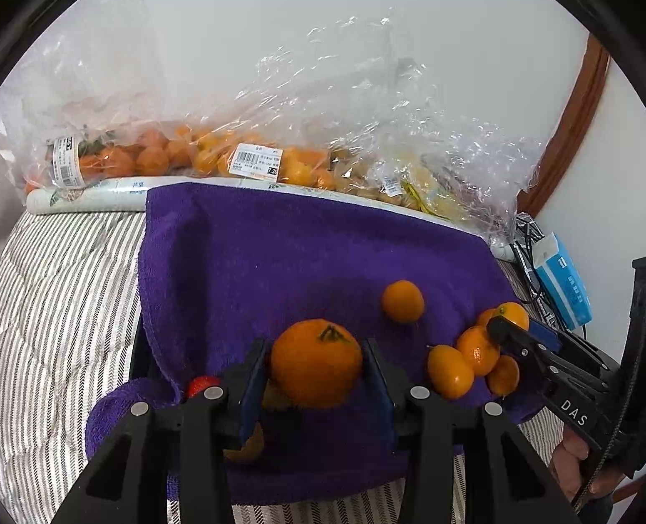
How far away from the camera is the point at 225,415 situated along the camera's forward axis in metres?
0.066

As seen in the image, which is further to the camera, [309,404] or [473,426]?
[309,404]

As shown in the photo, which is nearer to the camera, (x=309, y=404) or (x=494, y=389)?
(x=309, y=404)

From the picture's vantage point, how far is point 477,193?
0.290m

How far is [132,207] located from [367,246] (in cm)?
23.1

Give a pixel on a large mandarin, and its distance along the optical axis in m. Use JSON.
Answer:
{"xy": [316, 362], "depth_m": 0.093}

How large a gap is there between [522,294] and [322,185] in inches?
13.37

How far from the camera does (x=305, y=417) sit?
12.6cm

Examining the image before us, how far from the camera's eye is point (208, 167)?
0.251 metres

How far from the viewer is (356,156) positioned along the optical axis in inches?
11.33

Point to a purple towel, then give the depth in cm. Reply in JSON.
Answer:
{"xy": [278, 261], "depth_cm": 19.9}

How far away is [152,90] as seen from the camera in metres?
0.189

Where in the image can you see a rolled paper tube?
(91,195)

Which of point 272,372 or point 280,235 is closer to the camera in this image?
point 272,372

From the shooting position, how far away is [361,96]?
265 mm

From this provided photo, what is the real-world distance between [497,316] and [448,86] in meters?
0.356

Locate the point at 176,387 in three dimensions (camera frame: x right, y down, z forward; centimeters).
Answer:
(-7.0, 5.9, 9.6)

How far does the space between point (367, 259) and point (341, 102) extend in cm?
19.4

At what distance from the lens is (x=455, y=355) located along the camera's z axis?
15.4cm

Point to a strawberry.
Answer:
(202, 385)

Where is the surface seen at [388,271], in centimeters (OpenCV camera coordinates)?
(6.1, 0.8, 23.0)
